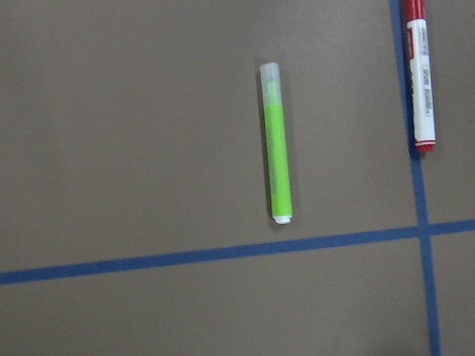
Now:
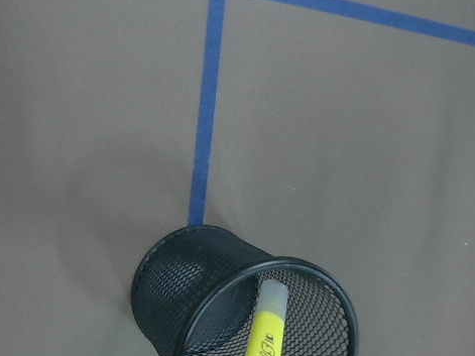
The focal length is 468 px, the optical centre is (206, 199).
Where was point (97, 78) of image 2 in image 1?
[362, 314]
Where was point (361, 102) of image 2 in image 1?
out of view
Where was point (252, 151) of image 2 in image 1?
[473, 336]
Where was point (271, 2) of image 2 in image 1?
[463, 232]
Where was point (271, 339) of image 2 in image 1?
out of view
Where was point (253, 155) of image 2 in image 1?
[474, 339]
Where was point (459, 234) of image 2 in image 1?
out of view
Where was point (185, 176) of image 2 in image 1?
out of view
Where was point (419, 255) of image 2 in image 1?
out of view
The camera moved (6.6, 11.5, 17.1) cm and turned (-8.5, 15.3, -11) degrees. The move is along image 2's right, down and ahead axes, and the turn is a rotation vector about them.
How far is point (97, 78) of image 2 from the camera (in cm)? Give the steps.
Match in image 1: (362, 314)
Lens distortion: small
Corrected for the turn = (362, 314) rotated by (8.5, -15.3, 11) degrees = (214, 253)
Disparity in y = 253 - 78 = 175 px
Pixels from centre = 253 - 199 = 54 px
Depth = (focal length · move down - pixels from centre · move ahead) / disparity = (468 · 11.5 - 54 · 17.1) / 175 = (5382 - 923.4) / 175 = 4458.6 / 175 = 25.5 cm
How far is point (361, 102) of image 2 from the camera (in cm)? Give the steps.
Match in image 1: out of view, so can't triangulate
Estimated depth ≈ 31.6 cm
